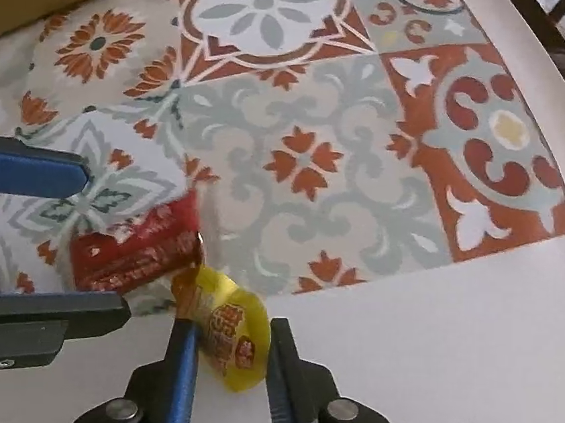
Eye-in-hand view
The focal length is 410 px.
Prompt: Looking at the red snack packet seen at 125,256, how wide is it? (Unit: centimetres)
Response: approximately 2.2 centimetres

Prompt: What's the camera depth reading for the red snack packet seen at 125,256? (Unit: centimetres)
Response: approximately 13.2 centimetres

Prompt: From where this photo was taken, how far away is the yellow snack packet seen at 229,314? (Unit: centimetres)
Response: approximately 11.3 centimetres

